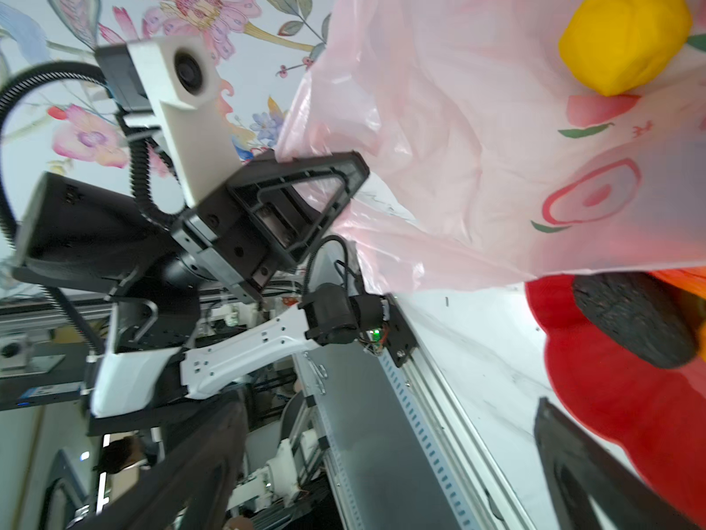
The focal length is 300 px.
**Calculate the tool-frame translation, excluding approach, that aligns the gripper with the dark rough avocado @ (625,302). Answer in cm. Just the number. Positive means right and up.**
17.2, -3.8

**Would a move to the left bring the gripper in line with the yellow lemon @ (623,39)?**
nope

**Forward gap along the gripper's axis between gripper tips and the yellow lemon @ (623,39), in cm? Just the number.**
17.9

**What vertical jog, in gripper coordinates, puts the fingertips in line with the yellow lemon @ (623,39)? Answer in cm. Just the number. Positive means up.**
12.0

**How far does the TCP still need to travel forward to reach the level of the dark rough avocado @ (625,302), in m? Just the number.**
0.118

